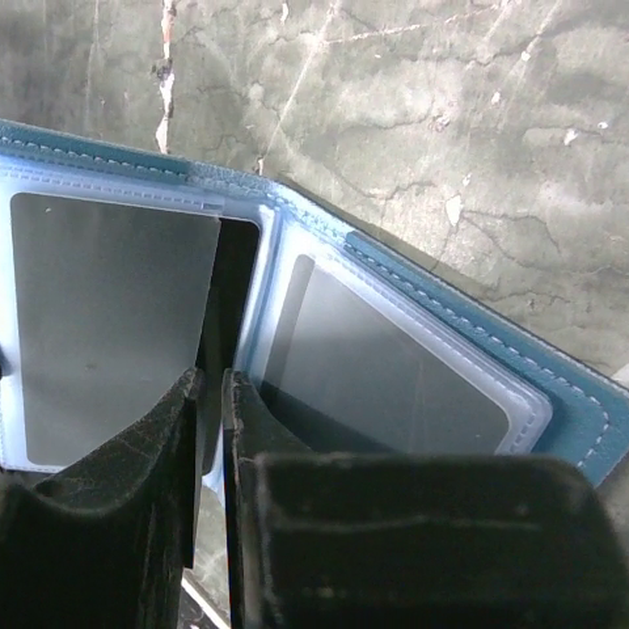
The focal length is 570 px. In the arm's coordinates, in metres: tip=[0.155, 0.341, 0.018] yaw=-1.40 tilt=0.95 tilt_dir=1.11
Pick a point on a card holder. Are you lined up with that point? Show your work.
Card holder: pixel (89, 228)
Going straight down, the gripper lands at: (215, 383)
Error right in the picture ≈ -0.012 m
Error up in the picture ≈ 0.043 m
Picture right, in the arm's axes = (cos(yaw), sin(yaw)) = (cos(-1.40), sin(-1.40)) = (0.170, -0.985)
Picture up, in the arm's axes = (-sin(yaw), cos(yaw)) = (0.985, 0.170)
Move = error right * picture right + error up * picture up = -0.012 * (0.170, -0.985) + 0.043 * (0.985, 0.170) = (0.040, 0.019) m
New position = tip + move = (0.155, 0.341) + (0.040, 0.019) = (0.195, 0.360) m
Distance to move = sqrt(0.040^2 + 0.019^2) = 0.044 m
Lined up (within 0.02 m)? 0.044 >= 0.02, so no
